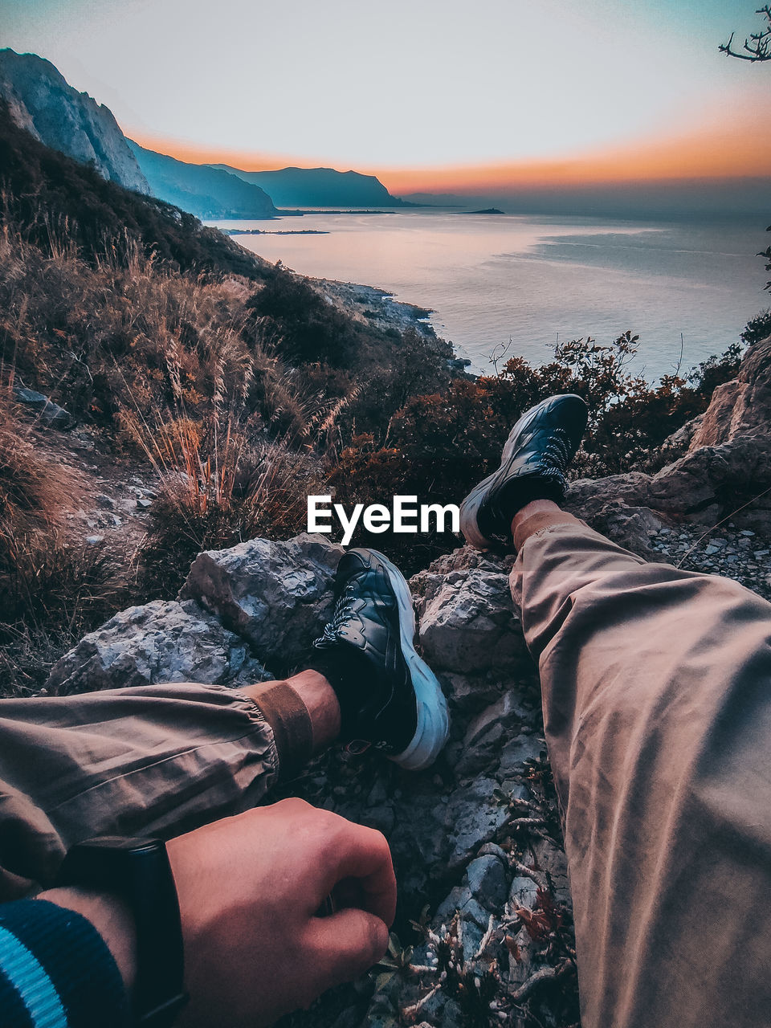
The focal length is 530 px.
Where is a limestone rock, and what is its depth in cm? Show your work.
Pixel: (155, 652)
Edges: (55, 664), (246, 646)
Span in pixels = sqrt((246 - 55)^2 + (664 - 646)^2) = 192 px
Actual span ≈ 24.2 cm
Distance = focal length * actual span / span in pixels = 530 * 24.2 / 192 = 66.8 cm
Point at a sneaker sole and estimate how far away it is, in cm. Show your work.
Pixel: (422, 683)
Edges: (382, 554), (430, 764)
Span in pixels = sqrt((430 - 382)^2 + (764 - 554)^2) = 215 px
Actual span ≈ 26.0 cm
Distance = focal length * actual span / span in pixels = 530 * 26.0 / 215 = 64.1 cm
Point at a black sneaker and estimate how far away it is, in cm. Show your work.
Pixel: (381, 664)
Edges: (351, 551), (410, 769)
Span in pixels = sqrt((410 - 351)^2 + (769 - 551)^2) = 226 px
Actual span ≈ 28.5 cm
Distance = focal length * actual span / span in pixels = 530 * 28.5 / 226 = 66.8 cm
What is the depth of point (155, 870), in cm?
37.7
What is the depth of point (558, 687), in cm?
52.8
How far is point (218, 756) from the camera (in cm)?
50.2
